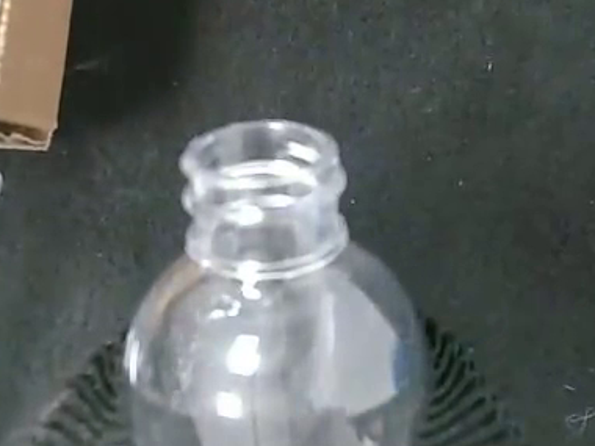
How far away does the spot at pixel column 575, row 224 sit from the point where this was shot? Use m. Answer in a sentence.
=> Judging by eye, the spot at pixel column 575, row 224 is 0.184 m from the camera.
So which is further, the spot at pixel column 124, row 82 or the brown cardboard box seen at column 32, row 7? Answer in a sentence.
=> Of the pair the spot at pixel column 124, row 82 and the brown cardboard box seen at column 32, row 7, the one farther out is the spot at pixel column 124, row 82.
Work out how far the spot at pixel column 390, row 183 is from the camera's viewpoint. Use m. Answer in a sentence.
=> In this image, the depth of the spot at pixel column 390, row 183 is roughly 0.181 m.
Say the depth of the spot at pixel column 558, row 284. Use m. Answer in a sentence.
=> From the lens, the spot at pixel column 558, row 284 is about 0.185 m away.
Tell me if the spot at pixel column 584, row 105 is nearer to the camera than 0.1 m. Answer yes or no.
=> No.
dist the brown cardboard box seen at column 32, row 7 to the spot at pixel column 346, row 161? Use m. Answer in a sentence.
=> The distance of the brown cardboard box seen at column 32, row 7 from the spot at pixel column 346, row 161 is about 0.079 m.
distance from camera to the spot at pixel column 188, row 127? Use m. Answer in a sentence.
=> In camera coordinates, the spot at pixel column 188, row 127 has a depth of 0.176 m.
